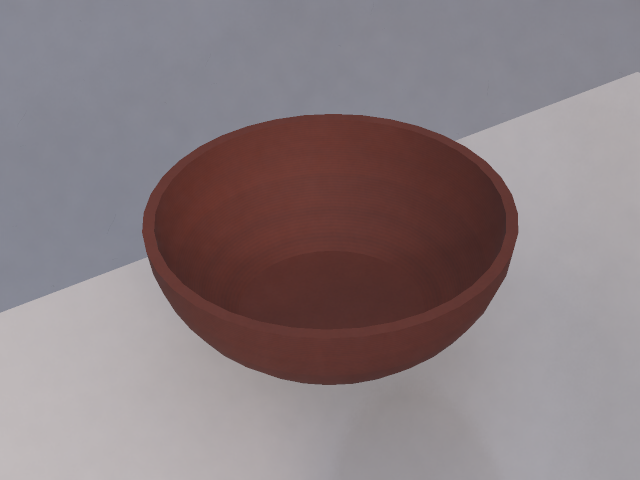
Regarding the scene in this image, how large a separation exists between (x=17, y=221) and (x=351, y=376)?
132.1cm

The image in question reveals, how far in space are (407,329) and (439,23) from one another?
1704 millimetres

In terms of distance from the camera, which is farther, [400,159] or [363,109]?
[363,109]

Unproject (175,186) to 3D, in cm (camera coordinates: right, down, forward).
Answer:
(-3.8, -1.4, 34.2)

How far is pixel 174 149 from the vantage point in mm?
1690

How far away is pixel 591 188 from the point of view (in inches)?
15.55

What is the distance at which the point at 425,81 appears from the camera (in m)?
1.817

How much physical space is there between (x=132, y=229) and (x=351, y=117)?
1213 millimetres

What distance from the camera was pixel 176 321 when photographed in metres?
0.349

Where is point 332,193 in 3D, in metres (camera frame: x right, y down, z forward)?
(0.004, -0.013, 0.369)

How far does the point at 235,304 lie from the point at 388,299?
0.041 m

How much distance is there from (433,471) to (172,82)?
1.565 m

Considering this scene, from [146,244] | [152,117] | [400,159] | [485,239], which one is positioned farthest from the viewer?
[152,117]

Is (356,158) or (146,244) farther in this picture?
(356,158)

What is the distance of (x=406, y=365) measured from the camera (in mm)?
307

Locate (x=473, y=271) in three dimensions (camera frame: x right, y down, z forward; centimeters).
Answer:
(4.0, 0.8, 33.9)

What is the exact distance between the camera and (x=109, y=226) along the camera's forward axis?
5.113 feet

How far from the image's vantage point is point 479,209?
34.4 centimetres

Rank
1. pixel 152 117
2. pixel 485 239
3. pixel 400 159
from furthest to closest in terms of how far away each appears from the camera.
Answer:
pixel 152 117 → pixel 400 159 → pixel 485 239

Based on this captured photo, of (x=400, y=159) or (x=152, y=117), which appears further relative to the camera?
(x=152, y=117)

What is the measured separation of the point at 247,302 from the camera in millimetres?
349

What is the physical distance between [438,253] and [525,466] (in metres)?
0.071

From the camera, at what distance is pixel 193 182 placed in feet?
1.146
